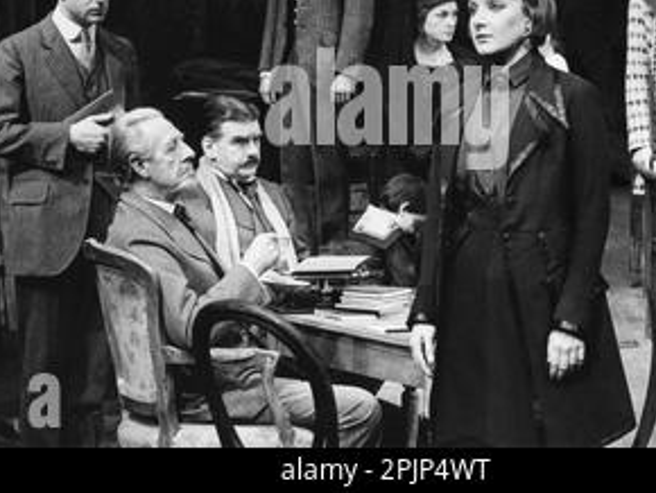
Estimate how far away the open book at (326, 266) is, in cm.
893.0
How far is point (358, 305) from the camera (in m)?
8.781
